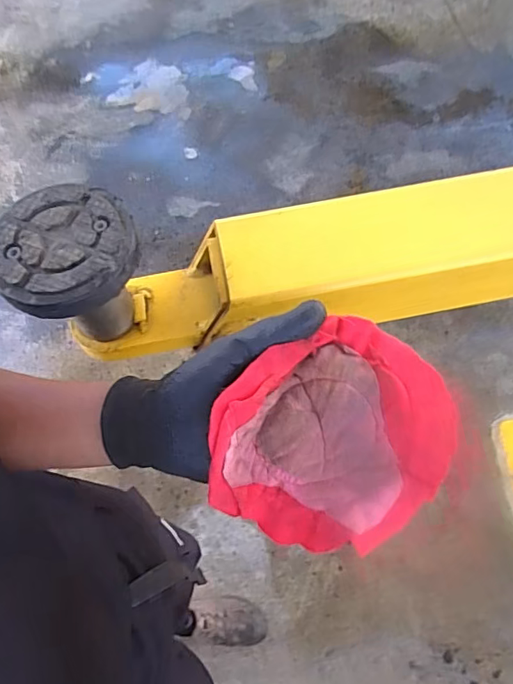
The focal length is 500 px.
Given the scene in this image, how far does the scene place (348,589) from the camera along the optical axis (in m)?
1.348

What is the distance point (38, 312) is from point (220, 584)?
119.0 cm

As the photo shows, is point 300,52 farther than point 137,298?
Yes

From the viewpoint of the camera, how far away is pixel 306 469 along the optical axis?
330mm

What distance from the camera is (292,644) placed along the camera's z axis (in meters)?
1.295

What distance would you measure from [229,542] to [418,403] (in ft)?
4.021

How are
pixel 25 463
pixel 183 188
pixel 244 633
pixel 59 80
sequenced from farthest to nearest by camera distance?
1. pixel 59 80
2. pixel 183 188
3. pixel 244 633
4. pixel 25 463

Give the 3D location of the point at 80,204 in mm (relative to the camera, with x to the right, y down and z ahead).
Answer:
(-142, -111, 406)

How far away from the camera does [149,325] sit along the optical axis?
0.508 m

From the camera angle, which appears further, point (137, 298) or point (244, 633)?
point (244, 633)

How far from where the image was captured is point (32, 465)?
0.379 metres

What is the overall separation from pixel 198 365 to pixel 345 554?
1.236m

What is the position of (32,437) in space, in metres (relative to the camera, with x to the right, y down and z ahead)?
(-0.164, 0.070, 0.367)

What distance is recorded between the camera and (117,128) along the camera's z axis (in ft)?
7.115

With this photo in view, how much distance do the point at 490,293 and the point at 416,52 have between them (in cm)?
240.5

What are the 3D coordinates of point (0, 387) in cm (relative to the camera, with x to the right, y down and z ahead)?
(-19.3, 3.5, 38.0)

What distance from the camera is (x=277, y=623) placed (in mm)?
1316

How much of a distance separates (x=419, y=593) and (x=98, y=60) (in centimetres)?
250.1

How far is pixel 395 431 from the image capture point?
12.43 inches

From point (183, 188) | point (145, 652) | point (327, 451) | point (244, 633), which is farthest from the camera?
point (183, 188)

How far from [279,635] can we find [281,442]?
120.6 centimetres

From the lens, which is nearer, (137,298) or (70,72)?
(137,298)

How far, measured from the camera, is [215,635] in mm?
1233
